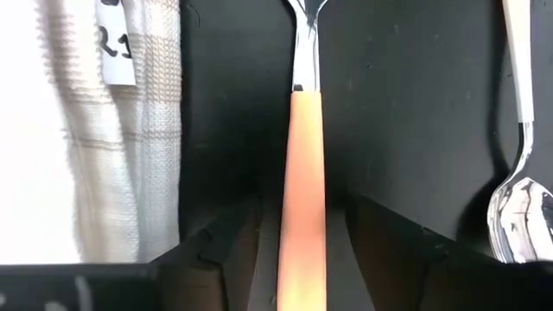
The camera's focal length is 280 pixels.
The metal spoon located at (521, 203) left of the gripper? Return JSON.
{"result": false}
